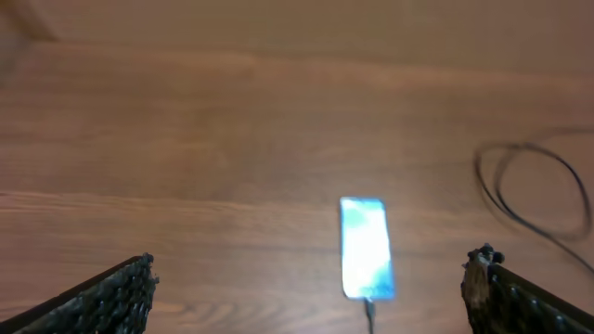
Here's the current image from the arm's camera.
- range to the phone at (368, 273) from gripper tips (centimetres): 40
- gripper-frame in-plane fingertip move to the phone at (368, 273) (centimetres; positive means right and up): [11, -28]
